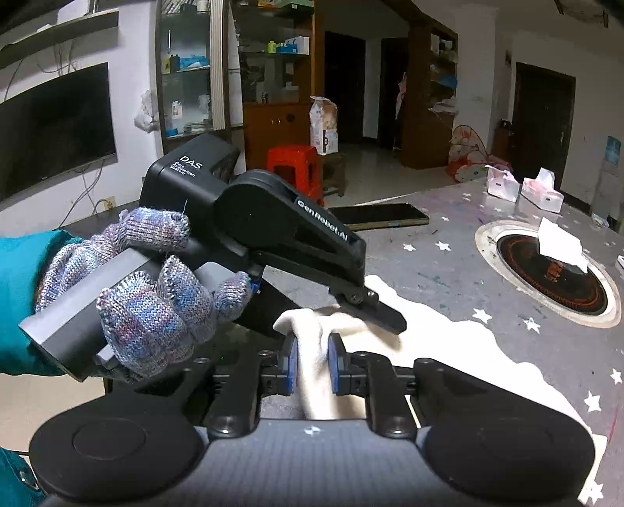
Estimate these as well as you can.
the spot at pixel (489, 274) camera range:
0.336 m
the spot at pixel (219, 191) depth estimate:
0.156 m
the spot at pixel (430, 237) or the spot at pixel (179, 336) farther away:
the spot at pixel (430, 237)
foreground pick, the spot at pixel (94, 282) vs the spot at pixel (214, 374):
the spot at pixel (214, 374)
the spot at pixel (334, 21) depth value:
3.247 m
